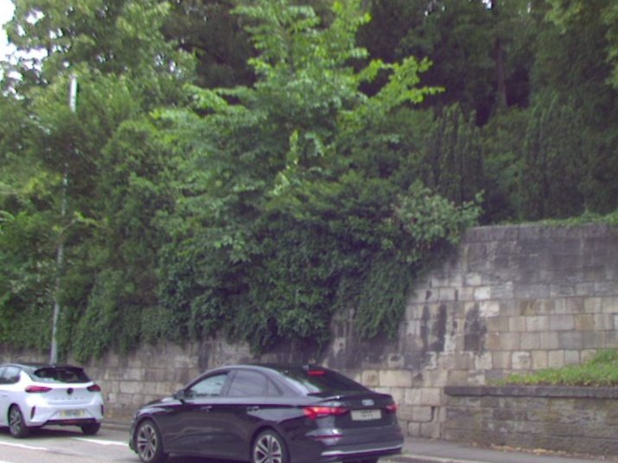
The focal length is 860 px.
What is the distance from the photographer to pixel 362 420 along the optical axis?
30.6 feet

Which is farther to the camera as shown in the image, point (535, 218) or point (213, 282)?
point (213, 282)

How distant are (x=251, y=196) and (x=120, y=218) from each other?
456cm

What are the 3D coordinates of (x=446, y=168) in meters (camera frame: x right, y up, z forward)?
(2.32, 1.03, 14.65)

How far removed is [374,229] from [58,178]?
14.9 meters

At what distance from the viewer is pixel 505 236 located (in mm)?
13608

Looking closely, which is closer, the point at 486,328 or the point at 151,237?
the point at 486,328

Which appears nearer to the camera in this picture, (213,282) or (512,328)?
(512,328)

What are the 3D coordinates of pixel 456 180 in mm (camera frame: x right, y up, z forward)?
(2490, 820, 14559)

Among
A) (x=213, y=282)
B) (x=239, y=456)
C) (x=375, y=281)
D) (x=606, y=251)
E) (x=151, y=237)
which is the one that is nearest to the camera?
(x=239, y=456)

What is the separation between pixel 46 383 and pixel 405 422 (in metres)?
8.83

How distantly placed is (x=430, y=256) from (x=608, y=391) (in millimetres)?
3798

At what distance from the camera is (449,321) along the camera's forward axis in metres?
14.0

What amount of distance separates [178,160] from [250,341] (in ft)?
17.5

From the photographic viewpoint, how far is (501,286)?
1357cm

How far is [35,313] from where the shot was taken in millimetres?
24519

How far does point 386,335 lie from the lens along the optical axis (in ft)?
48.6

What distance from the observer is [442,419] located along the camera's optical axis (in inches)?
394

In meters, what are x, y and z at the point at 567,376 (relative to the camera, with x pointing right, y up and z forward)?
(3.85, -2.09, 12.53)

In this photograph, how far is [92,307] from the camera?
22.1 meters

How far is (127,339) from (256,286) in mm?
5712

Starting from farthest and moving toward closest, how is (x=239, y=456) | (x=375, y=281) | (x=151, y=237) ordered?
(x=151, y=237)
(x=375, y=281)
(x=239, y=456)

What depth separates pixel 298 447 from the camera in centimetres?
989
